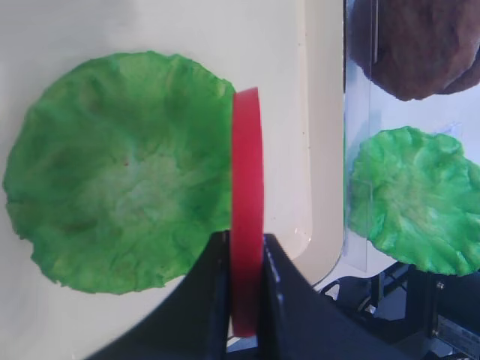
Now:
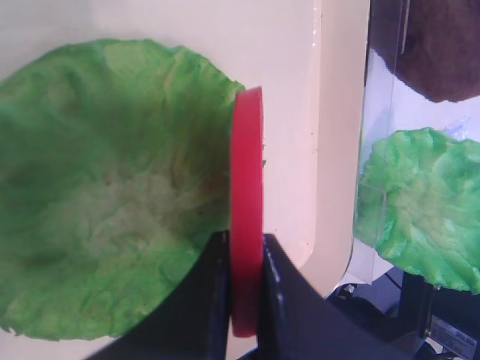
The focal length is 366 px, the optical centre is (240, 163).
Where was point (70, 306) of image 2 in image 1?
[102, 263]
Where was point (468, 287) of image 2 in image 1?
[454, 271]
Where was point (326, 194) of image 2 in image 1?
[319, 187]
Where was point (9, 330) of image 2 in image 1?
[56, 282]
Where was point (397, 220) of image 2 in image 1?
[388, 212]
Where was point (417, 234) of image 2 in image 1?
[406, 224]
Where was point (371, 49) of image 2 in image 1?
[350, 59]
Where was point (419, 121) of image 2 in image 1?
[407, 125]
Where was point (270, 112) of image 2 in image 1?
[264, 113]
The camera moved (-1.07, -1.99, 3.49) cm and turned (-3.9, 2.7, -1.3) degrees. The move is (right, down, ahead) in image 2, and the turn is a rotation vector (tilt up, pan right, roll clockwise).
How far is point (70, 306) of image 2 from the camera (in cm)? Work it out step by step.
Same point in image 1: (102, 263)
Lens distortion: small
Corrected for the turn = (102, 263) rotated by (3.9, -2.7, 1.3) degrees = (82, 235)
Disparity in y = 235 - 306 = -71 px
Pixels from centre = 235 - 163 = 72 px
Depth = (focal length · move down - pixels from centre · move ahead) / disparity = (366 · (-1.99) - 72 · 3.49) / (-71) = (-728.34 - 251.28) / (-71) = -979.62 / (-71) = 13.8 cm
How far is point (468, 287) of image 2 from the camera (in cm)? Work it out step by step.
Same point in image 1: (454, 271)
Lens distortion: small
Corrected for the turn = (454, 271) rotated by (3.9, -2.7, 1.3) degrees = (426, 246)
Disparity in x = 426 - 468 = -42 px
Pixels from centre = 426 - 240 = 186 px
Depth = (focal length · move right - pixels from centre · move ahead) / disparity = (366 · (-1.07) - 186 · 3.49) / (-42) = (-391.62 - 649.14) / (-42) = -1040.76 / (-42) = 24.8 cm
